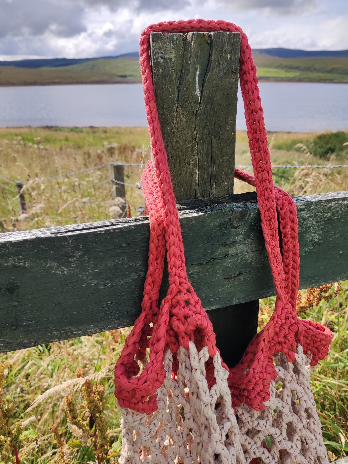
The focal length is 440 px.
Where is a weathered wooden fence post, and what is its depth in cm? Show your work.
Pixel: (203, 143)
Edges: (187, 34), (236, 361)
Size in pixels = √((236 - 187)² + (361 - 34)²) = 331 px
Actual size ≈ 40.5 cm
Distance from the camera = focal length × actual size / size in pixels = 440 × 40.5 / 331 = 53.8 cm
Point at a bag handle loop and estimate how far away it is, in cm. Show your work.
Pixel: (253, 145)
Edges: (184, 22), (284, 302)
Size in pixels = √((284 - 184)² + (302 - 22)²) = 297 px
Actual size ≈ 37.3 cm
Distance from the camera = focal length × actual size / size in pixels = 440 × 37.3 / 297 = 55.3 cm
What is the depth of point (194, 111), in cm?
53.3
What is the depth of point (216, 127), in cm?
55.0
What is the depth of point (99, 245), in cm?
51.8
